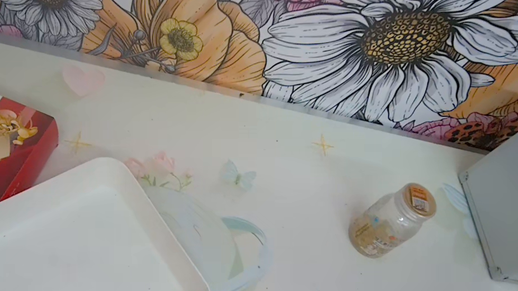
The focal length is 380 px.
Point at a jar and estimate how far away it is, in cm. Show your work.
Pixel: (398, 214)
Edge pixels: (356, 249), (429, 191)
Apparent span = √((429 − 356)² + (249 − 191)²) = 93 px
Actual span ≈ 10.3 cm
Depth = focal length × actual span ÷ apparent span = 380 × 10.3 ÷ 93 = 42.1 cm
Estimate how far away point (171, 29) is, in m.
0.50
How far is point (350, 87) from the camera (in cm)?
55.9
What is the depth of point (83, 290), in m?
0.36
